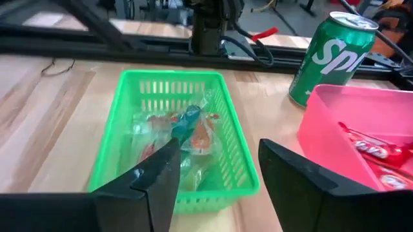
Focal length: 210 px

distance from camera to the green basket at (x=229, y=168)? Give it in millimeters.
183 mm

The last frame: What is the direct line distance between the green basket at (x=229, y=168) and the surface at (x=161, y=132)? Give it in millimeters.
76 mm

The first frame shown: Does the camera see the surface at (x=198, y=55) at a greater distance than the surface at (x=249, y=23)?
No

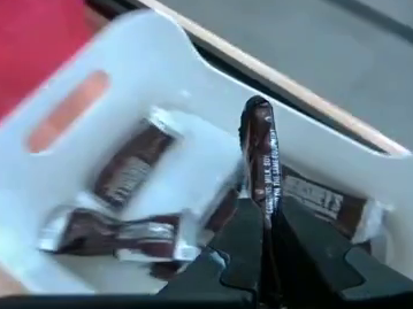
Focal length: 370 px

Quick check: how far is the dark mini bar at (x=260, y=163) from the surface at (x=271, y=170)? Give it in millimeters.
4 mm

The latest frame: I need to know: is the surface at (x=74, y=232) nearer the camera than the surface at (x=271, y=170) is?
No

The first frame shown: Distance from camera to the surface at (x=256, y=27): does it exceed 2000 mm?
Yes

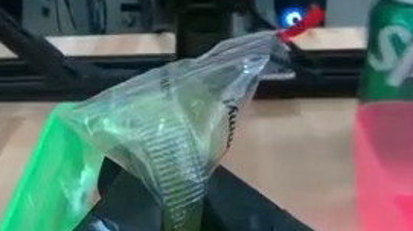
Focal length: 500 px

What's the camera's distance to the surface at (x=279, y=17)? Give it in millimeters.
1861 mm

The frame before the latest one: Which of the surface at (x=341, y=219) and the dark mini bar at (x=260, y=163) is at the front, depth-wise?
The dark mini bar at (x=260, y=163)

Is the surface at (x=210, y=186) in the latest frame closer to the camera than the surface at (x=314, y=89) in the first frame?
Yes

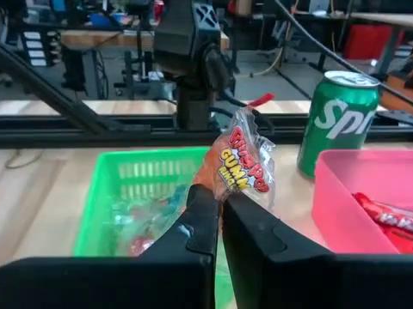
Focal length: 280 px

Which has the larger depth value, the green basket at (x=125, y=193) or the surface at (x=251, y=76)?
The surface at (x=251, y=76)

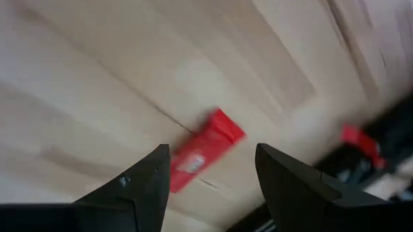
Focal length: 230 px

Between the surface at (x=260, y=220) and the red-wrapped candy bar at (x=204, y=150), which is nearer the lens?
The red-wrapped candy bar at (x=204, y=150)

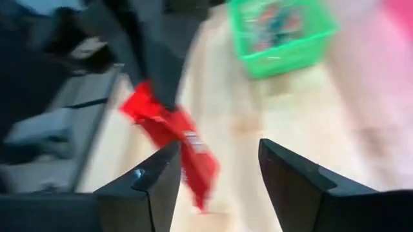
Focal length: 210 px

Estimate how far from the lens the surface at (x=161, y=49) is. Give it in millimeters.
114 mm

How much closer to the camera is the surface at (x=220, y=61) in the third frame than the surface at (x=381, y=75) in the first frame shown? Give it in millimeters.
299 mm

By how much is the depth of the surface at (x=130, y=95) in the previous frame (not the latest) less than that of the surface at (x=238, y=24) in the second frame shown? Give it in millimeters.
1322 mm

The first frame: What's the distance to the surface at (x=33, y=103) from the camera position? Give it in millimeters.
255 mm

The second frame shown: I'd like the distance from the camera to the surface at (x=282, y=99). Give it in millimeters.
243 mm

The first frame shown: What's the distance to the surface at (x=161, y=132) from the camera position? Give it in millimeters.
210 mm

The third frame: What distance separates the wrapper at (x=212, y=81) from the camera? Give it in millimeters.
96 mm

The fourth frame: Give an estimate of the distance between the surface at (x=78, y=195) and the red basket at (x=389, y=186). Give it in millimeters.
335 mm

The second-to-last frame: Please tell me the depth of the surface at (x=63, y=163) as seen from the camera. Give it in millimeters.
177 mm

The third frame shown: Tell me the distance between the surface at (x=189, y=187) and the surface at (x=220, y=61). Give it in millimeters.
25 mm

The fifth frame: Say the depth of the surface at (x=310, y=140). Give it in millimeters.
229 mm

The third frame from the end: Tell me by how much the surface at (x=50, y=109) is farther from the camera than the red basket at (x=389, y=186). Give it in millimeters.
184 mm

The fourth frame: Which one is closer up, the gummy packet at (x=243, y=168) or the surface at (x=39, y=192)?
The gummy packet at (x=243, y=168)

